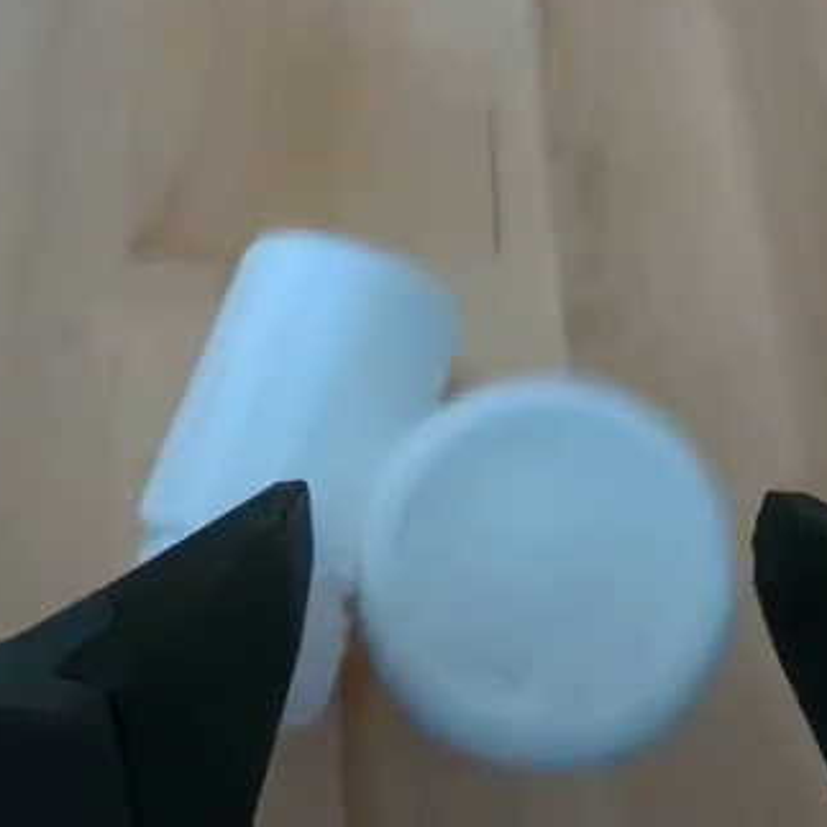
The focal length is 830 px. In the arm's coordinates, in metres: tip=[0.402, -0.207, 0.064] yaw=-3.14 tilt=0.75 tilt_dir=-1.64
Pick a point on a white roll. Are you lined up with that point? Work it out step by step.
White roll: at (293, 428)
Going straight down, the gripper lands at: (534, 519)
Offset right in the picture ≈ -0.034 m
Offset up in the picture ≈ 0.014 m
Picture right, in the arm's axes = (cos(yaw), sin(yaw)) = (cos(-3.14), sin(-3.14)) = (-1.000, -0.002)
Picture up, in the arm's axes = (-sin(yaw), cos(yaw)) = (0.002, -1.000)
Move = offset right · picture right + offset up · picture up = -0.034 · (-1.000, -0.002) + 0.014 · (0.002, -1.000) = (0.034, -0.014) m
Goal = tip + move = (0.402, -0.207) + (0.034, -0.014) = (0.436, -0.221) m
Distance to move = √(0.034² + (-0.014)²) = 0.037 m
Lined up (within 0.02 m)? 0.037 ≥ 0.02, so no
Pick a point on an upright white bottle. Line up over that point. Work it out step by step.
Upright white bottle: at (551, 569)
Going straight down, the gripper lands at: (534, 519)
Offset right in the picture ≈ -0.002 m
Offset up in the picture ≈ -0.010 m
Picture right, in the arm's axes = (cos(yaw), sin(yaw)) = (cos(-3.14), sin(-3.14)) = (-1.000, -0.002)
Picture up, in the arm's axes = (-sin(yaw), cos(yaw)) = (0.002, -1.000)
Move = offset right · picture right + offset up · picture up = -0.002 · (-1.000, -0.002) + (-0.010) · (0.002, -1.000) = (0.002, 0.010) m
Goal = tip + move = (0.402, -0.207) + (0.002, 0.010) = (0.404, -0.197) m
Distance to move = √(0.002² + 0.010²) = 0.010 m
Lined up already (within 0.02 m)? 0.010 < 0.02, so yes
